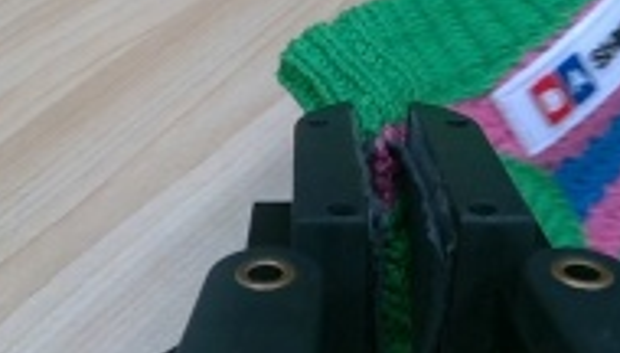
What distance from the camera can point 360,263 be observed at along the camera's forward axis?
0.259ft

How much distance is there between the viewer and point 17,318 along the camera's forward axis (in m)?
0.17

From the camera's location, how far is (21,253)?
0.18 metres

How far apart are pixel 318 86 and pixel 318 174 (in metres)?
0.02

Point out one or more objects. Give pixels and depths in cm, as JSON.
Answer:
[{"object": "white label", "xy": [585, 63], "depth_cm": 13.6}]

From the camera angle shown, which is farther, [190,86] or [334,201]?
[190,86]

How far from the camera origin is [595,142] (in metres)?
0.14

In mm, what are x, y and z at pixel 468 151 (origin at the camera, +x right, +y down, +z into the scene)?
(21, -3, 91)

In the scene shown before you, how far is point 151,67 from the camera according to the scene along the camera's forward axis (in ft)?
0.71

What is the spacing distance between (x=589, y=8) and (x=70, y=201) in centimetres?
13.6

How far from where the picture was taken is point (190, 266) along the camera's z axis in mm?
178

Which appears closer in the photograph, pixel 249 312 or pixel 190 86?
pixel 249 312

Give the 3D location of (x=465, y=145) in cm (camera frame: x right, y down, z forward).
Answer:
(2.0, -0.4, 9.3)

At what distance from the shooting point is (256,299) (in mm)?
69

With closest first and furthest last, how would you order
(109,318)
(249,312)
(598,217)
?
(249,312), (598,217), (109,318)

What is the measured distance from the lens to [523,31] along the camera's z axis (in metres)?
0.12

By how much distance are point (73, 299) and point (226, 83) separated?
76 millimetres

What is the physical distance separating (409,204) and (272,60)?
5.00 inches
